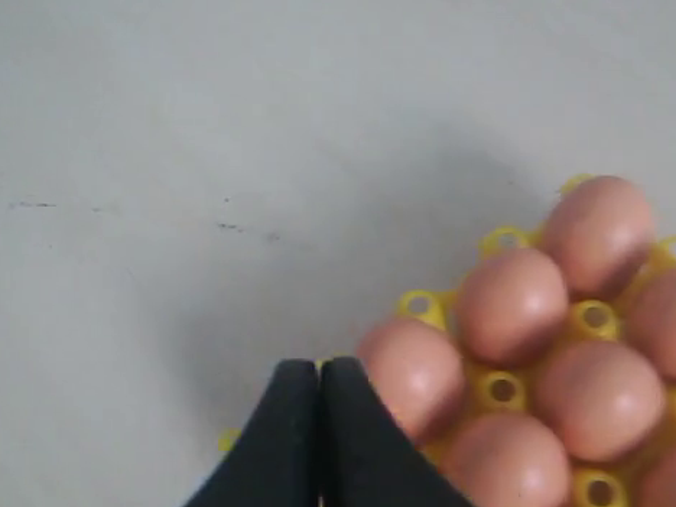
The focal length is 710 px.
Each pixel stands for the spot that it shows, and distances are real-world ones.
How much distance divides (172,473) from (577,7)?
0.355m

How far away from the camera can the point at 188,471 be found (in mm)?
325

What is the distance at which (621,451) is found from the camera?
0.253 metres

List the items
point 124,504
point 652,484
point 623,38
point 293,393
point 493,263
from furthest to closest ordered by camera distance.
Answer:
point 623,38
point 124,504
point 493,263
point 652,484
point 293,393

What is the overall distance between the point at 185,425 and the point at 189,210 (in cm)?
12.1

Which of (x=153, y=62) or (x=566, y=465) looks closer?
(x=566, y=465)

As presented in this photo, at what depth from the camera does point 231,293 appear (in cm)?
36.7

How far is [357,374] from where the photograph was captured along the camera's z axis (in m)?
0.110

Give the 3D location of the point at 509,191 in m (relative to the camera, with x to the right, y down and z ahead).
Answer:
(0.091, -0.033, 0.382)

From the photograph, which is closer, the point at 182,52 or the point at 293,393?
the point at 293,393

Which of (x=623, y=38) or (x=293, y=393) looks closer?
(x=293, y=393)

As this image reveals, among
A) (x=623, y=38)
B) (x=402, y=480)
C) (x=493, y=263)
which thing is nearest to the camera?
(x=402, y=480)

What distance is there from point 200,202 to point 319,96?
0.100m

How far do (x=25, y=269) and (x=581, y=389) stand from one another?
290 mm

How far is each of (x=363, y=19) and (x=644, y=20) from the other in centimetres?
17.0

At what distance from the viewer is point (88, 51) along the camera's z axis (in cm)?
46.7

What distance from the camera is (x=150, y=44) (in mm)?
465

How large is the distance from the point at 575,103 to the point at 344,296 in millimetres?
176

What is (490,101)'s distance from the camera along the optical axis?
414mm

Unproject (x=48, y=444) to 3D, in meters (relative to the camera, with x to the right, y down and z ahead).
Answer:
(-0.136, 0.089, 0.337)

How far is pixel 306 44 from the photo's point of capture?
0.451 metres

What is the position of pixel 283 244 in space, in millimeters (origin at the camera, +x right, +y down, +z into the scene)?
(-29, -5, 379)

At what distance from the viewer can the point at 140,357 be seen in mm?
354
